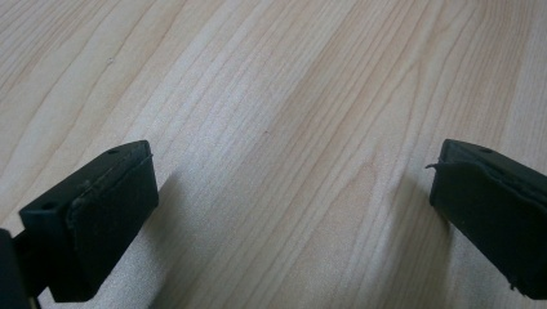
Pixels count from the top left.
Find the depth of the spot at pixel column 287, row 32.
Its depth is about 12.6 cm.
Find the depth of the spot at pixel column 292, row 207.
Its depth is about 9.6 cm.
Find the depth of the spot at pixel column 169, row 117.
Its depth is about 10.8 cm.
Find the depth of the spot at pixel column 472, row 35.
Its depth is about 12.7 cm.
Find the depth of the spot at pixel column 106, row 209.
Its depth is about 6.1 cm.
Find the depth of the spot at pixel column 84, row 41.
Its depth is about 12.3 cm.
